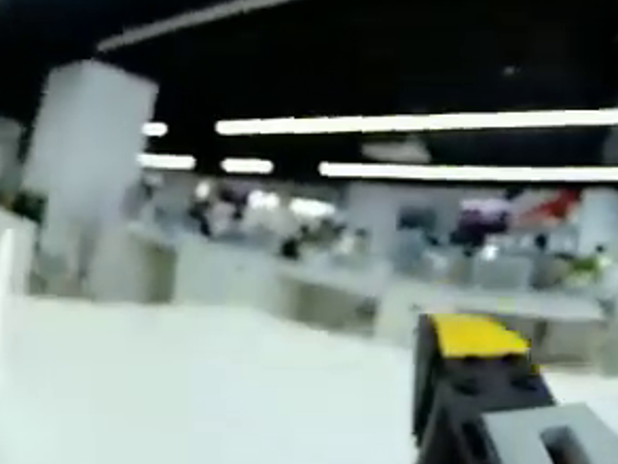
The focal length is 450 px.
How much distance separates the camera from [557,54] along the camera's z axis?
10.491 feet

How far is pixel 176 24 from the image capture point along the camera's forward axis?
3.62 meters

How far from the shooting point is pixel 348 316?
2.92 m

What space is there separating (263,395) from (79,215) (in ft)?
12.91

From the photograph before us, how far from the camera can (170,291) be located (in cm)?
326.3

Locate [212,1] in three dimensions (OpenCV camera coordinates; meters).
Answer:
(-0.757, -1.933, 3.368)

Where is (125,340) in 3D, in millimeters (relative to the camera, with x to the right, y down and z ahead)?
(-283, 186, 678)

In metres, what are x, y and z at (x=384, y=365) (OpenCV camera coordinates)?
(0.153, 0.257, 0.836)

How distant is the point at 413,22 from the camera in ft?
10.53

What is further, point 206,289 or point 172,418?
point 206,289

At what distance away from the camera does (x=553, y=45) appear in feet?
10.19

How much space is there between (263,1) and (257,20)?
0.50m

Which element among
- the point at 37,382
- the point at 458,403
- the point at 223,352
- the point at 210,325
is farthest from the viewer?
the point at 210,325

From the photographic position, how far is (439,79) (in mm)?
4099

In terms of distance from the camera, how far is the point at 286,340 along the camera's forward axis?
3.066 ft

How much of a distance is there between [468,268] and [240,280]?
1.84 meters

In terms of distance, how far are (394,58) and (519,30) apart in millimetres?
1242

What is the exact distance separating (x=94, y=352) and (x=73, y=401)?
0.18 metres

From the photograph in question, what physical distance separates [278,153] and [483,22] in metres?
3.43

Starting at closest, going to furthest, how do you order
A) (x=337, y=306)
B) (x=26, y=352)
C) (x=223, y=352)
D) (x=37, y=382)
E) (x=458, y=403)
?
(x=458, y=403) < (x=37, y=382) < (x=26, y=352) < (x=223, y=352) < (x=337, y=306)

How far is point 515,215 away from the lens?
473.5cm

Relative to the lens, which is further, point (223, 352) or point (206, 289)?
point (206, 289)

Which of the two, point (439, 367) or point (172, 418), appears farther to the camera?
point (172, 418)
